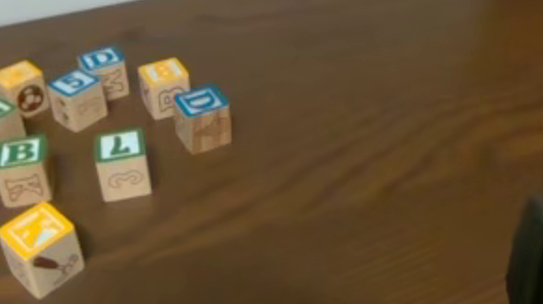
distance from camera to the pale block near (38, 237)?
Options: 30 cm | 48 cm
30 cm
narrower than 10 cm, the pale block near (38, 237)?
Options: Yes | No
Yes
